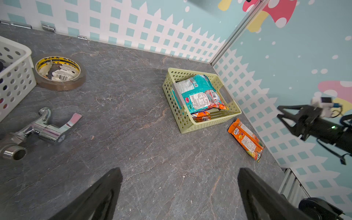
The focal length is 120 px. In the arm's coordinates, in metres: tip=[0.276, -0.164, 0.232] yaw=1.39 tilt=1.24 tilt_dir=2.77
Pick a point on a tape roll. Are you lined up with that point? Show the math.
Tape roll: pixel (60, 86)
Going straight down, the gripper lands at: (125, 205)
Offset right in the picture ≈ -0.204 m
Offset up in the picture ≈ 0.201 m
Picture right, in the arm's axes = (cos(yaw), sin(yaw)) = (cos(1.39), sin(1.39)) = (0.180, 0.984)
Picture up, in the arm's axes = (-sin(yaw), cos(yaw)) = (-0.984, 0.180)
Move = offset right × picture right + offset up × picture up = -0.204 × (0.180, 0.984) + 0.201 × (-0.984, 0.180) = (-0.235, -0.165) m
New position = tip + move = (0.276, -0.164) + (-0.235, -0.165) = (0.041, -0.329) m
Length of the move = √((-0.235)² + (-0.165)²) = 0.287 m
Lined up (within 0.02 m)? 0.287 ≥ 0.02, so no
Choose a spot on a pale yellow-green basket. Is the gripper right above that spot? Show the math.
Pale yellow-green basket: pixel (190, 126)
Going straight down, the gripper lands at: (125, 205)
Offset right in the picture ≈ 0.126 m
Offset up in the picture ≈ 0.173 m
Picture right, in the arm's axes = (cos(yaw), sin(yaw)) = (cos(1.39), sin(1.39)) = (0.180, 0.984)
Picture up, in the arm's axes = (-sin(yaw), cos(yaw)) = (-0.984, 0.180)
Move = offset right × picture right + offset up × picture up = 0.126 × (0.180, 0.984) + 0.173 × (-0.984, 0.180) = (-0.148, 0.155) m
New position = tip + move = (0.276, -0.164) + (-0.148, 0.155) = (0.128, -0.009) m
Length of the move = √((-0.148)² + 0.155²) = 0.214 m
Lined up (within 0.02 m)? 0.214 ≥ 0.02, so no
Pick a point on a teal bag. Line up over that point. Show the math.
Teal bag: pixel (199, 93)
Going straight down, the gripper lands at: (125, 205)
Offset right in the picture ≈ 0.155 m
Offset up in the picture ≈ 0.287 m
Picture right, in the arm's axes = (cos(yaw), sin(yaw)) = (cos(1.39), sin(1.39)) = (0.180, 0.984)
Picture up, in the arm's axes = (-sin(yaw), cos(yaw)) = (-0.984, 0.180)
Move = offset right × picture right + offset up × picture up = 0.155 × (0.180, 0.984) + 0.287 × (-0.984, 0.180) = (-0.255, 0.204) m
New position = tip + move = (0.276, -0.164) + (-0.255, 0.204) = (0.021, 0.040) m
Length of the move = √((-0.255)² + 0.204²) = 0.327 m
Lined up to begin with (within 0.02 m)? 0.327 ≥ 0.02, so no
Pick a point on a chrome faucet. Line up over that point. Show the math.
Chrome faucet: pixel (37, 129)
Going straight down, the gripper lands at: (125, 205)
Offset right in the picture ≈ -0.182 m
Offset up in the picture ≈ 0.094 m
Picture right, in the arm's axes = (cos(yaw), sin(yaw)) = (cos(1.39), sin(1.39)) = (0.180, 0.984)
Picture up, in the arm's axes = (-sin(yaw), cos(yaw)) = (-0.984, 0.180)
Move = offset right × picture right + offset up × picture up = -0.182 × (0.180, 0.984) + 0.094 × (-0.984, 0.180) = (-0.125, -0.162) m
New position = tip + move = (0.276, -0.164) + (-0.125, -0.162) = (0.151, -0.326) m
Length of the move = √((-0.125)² + (-0.162)²) = 0.205 m
Lined up to begin with (within 0.02 m)? 0.205 ≥ 0.02, so no
